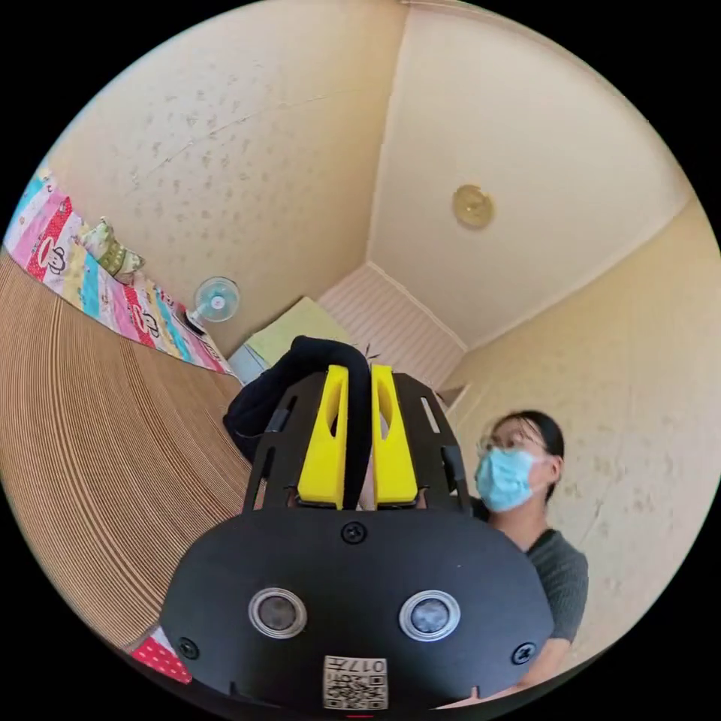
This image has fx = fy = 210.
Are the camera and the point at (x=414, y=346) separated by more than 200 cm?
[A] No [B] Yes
[B] Yes
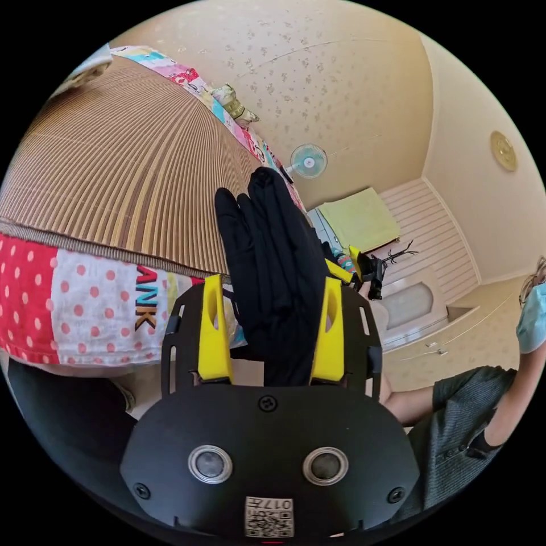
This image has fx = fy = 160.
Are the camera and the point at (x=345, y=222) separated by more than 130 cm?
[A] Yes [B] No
[A] Yes
